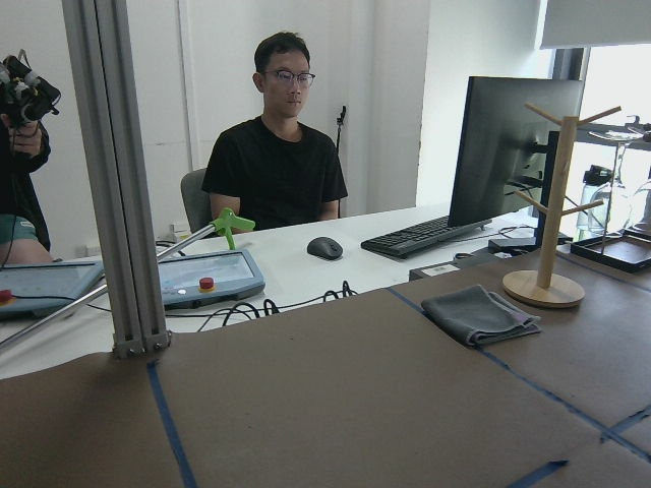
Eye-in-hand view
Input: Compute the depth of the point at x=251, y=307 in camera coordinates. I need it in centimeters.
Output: ~90.1 centimeters
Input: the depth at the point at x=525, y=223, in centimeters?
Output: ~132.9 centimeters
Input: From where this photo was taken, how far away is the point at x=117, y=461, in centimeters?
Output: ~47.9 centimeters
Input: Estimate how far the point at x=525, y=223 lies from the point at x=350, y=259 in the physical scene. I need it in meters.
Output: ~0.538 meters
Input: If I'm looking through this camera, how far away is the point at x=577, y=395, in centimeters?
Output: ~52.7 centimeters
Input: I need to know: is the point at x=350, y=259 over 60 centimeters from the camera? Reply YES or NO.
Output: YES
